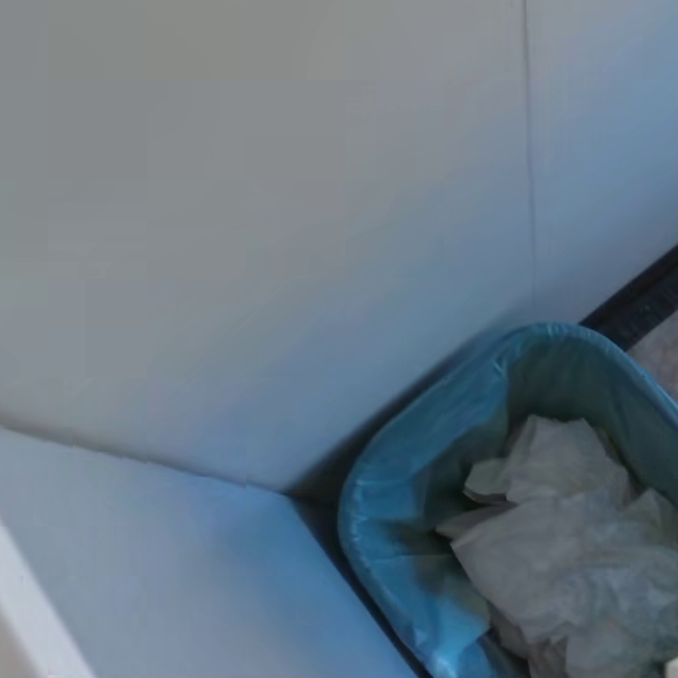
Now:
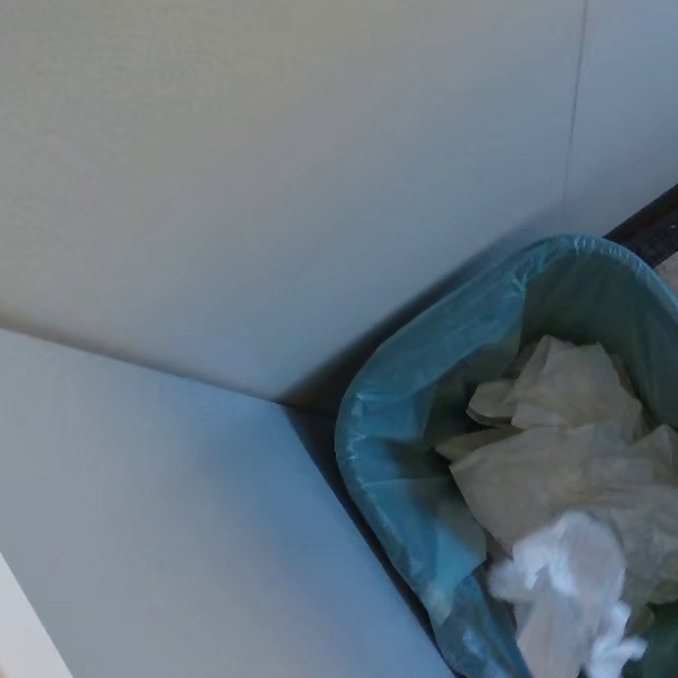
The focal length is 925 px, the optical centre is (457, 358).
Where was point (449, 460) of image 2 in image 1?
[450, 538]
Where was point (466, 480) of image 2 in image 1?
[467, 555]
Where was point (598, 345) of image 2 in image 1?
[582, 421]
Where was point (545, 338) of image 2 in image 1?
[531, 417]
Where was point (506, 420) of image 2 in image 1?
[502, 496]
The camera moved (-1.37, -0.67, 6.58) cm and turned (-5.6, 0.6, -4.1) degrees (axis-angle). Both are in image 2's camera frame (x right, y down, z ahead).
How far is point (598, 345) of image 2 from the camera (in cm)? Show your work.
In image 1: (582, 421)
Lens distortion: small
Without the rotation = (582, 421) rotated by (5.6, -0.6, 4.1) degrees = (570, 339)
Shift in x = 570 - 598 = -28 px
Pixels from centre = 570 - 457 = 113 px
Depth = (focal length × move right - pixels from centre × move ahead) / shift = (925 × (-1.37) - 113 × 6.58) / (-28) = (-1267.25 - 743.54) / (-28) = -2010.79 / (-28) = 71.8 cm
